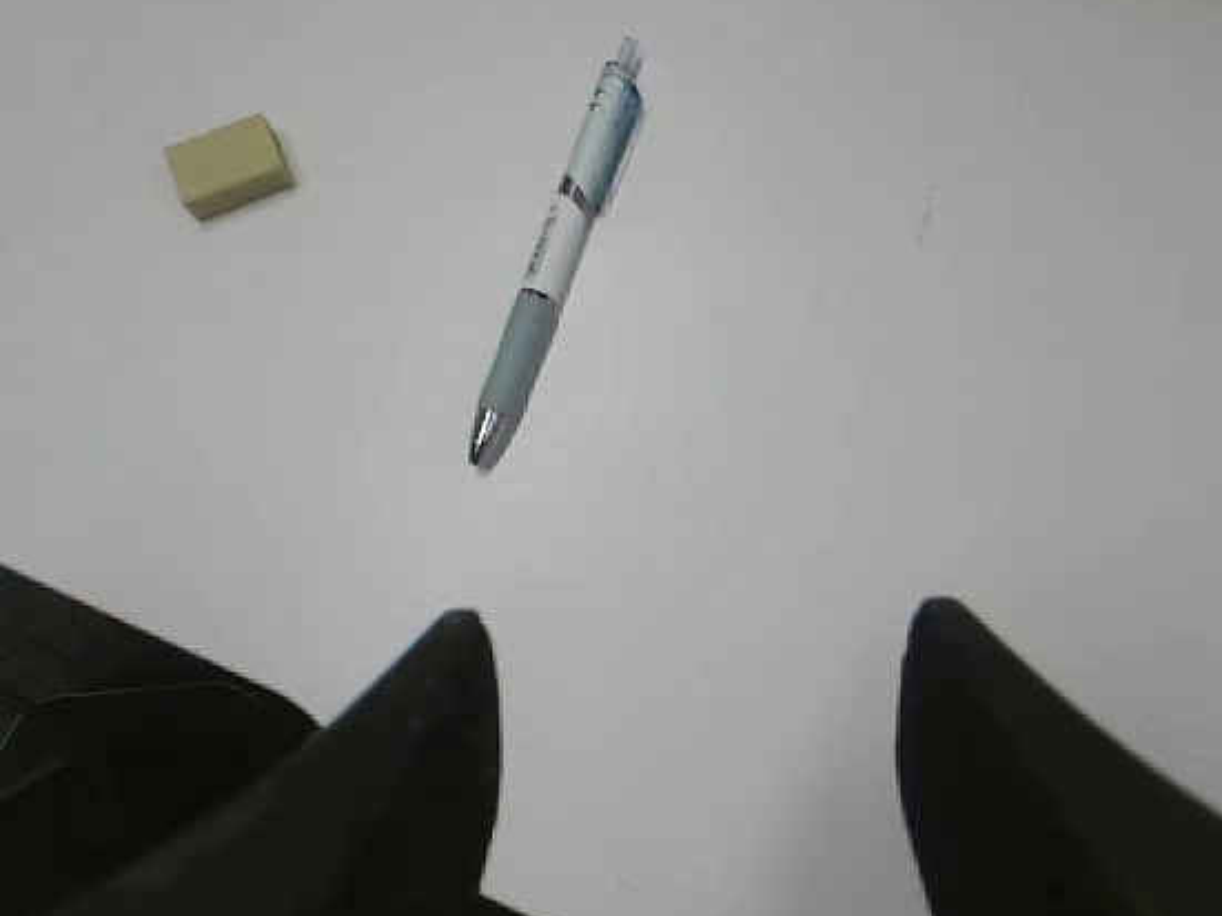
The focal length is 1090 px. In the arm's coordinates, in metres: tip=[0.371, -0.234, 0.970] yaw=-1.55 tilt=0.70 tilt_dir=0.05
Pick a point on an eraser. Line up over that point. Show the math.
Eraser: at (229, 167)
Spot straight below the gripper: (711, 736)
Error right in the image: about -0.143 m
Error up in the image: about 0.168 m
Image right, in the arm's axes = (cos(yaw), sin(yaw)) = (cos(-1.55), sin(-1.55)) = (0.021, -1.000)
Image up, in the arm's axes = (-sin(yaw), cos(yaw)) = (1.000, 0.021)
Move = error right * image right + error up * image up = -0.143 * (0.021, -1.000) + 0.168 * (1.000, 0.021) = (0.165, 0.147) m
Target = tip + move = (0.371, -0.234) + (0.165, 0.147) = (0.536, -0.087) m
Distance to move = sqrt(0.165^2 + 0.147^2) = 0.221 m
Lined up already (within 0.02 m)? 0.221 >= 0.02, so no
